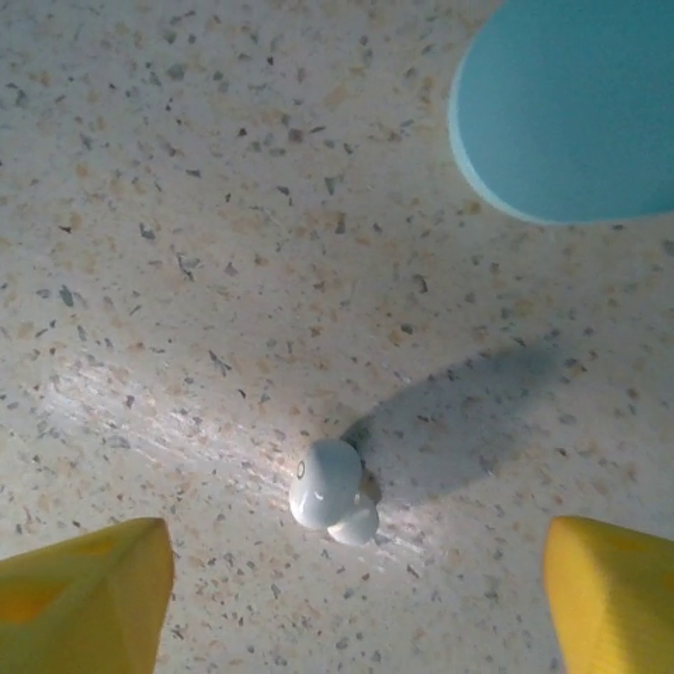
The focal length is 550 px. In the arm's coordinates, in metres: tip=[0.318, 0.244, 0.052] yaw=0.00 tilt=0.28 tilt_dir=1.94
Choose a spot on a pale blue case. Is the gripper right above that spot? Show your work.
Pale blue case: at (600, 114)
Spot straight below the gripper: (373, 452)
Error right in the picture ≈ 0.038 m
Error up in the picture ≈ 0.070 m
Picture right, in the arm's axes = (cos(yaw), sin(yaw)) = (cos(0.00), sin(0.00)) = (1.000, 0.000)
Picture up, in the arm's axes = (-sin(yaw), cos(yaw)) = (0.000, 1.000)
Move = error right × picture right + error up × picture up = 0.038 × (1.000, 0.000) + 0.070 × (0.000, 1.000) = (0.038, 0.070) m
Goal = tip + move = (0.318, 0.244) + (0.038, 0.070) = (0.356, 0.314) m
Distance to move = √(0.038² + 0.070²) = 0.080 m
Lined up (within 0.02 m)? 0.080 ≥ 0.02, so no
